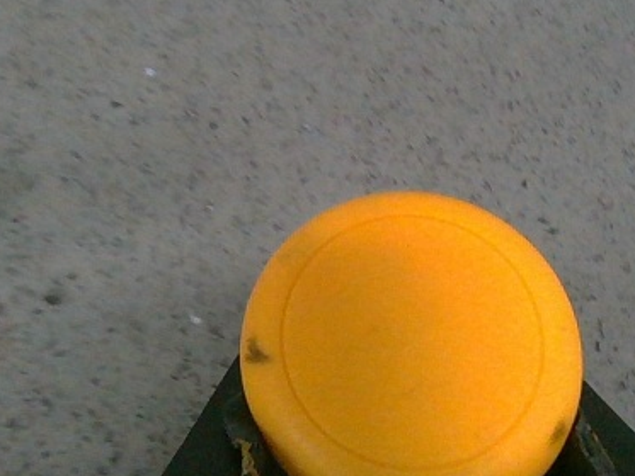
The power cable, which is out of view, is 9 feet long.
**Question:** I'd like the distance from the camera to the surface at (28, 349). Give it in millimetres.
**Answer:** 170

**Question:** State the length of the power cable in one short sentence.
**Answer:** The power cable is 9 feet long.

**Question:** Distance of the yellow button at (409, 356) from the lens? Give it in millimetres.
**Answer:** 72

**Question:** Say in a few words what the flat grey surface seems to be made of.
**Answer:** Stone or concrete

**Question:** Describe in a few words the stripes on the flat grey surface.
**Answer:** It has speckles, not stripes

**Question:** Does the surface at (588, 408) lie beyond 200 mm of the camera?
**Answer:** No

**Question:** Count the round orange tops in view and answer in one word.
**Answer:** One

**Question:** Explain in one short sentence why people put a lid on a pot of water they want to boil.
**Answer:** A lid keeps heat in, so the water boils faster.

